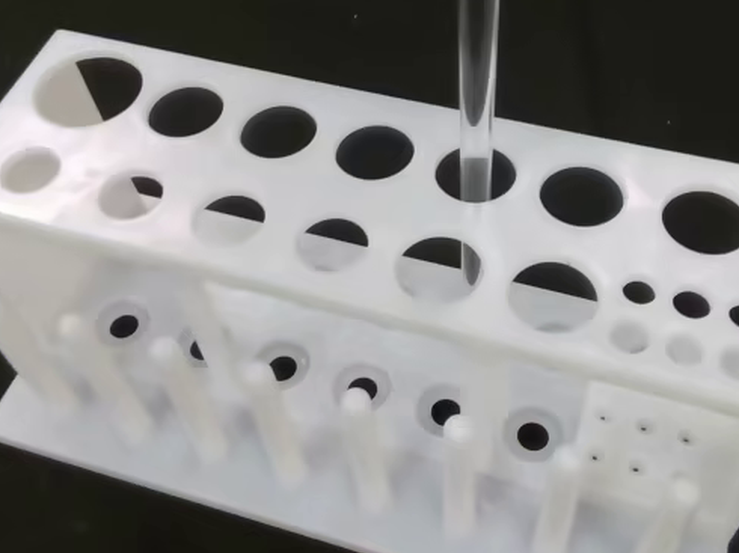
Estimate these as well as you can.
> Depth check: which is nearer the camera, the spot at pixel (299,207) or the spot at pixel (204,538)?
the spot at pixel (299,207)
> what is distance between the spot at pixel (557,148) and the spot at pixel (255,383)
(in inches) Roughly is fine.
4 in
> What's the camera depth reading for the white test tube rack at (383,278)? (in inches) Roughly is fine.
9 in
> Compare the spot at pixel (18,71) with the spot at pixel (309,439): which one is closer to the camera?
the spot at pixel (309,439)
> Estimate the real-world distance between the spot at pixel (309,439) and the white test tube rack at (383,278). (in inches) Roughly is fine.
4 in
